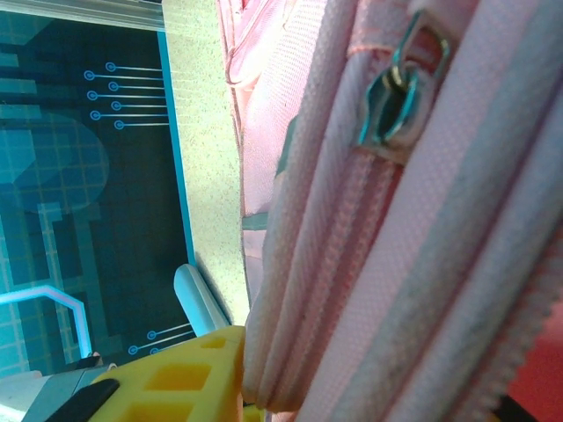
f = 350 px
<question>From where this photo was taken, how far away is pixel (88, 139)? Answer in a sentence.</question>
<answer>From where the picture was taken, pixel (88, 139) is about 64.1 cm away.</answer>
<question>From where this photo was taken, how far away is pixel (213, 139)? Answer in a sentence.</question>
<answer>From where the picture was taken, pixel (213, 139) is about 51.2 cm away.</answer>
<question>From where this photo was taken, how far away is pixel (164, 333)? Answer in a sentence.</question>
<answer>From where the picture was taken, pixel (164, 333) is about 72.5 cm away.</answer>
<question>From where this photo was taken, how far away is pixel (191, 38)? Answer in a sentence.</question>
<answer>From where the picture was taken, pixel (191, 38) is about 52.9 cm away.</answer>
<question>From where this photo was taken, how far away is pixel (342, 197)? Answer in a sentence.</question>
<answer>From where the picture was taken, pixel (342, 197) is about 6.7 cm away.</answer>
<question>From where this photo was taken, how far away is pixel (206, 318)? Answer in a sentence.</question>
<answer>From where the picture was taken, pixel (206, 318) is about 55.7 cm away.</answer>
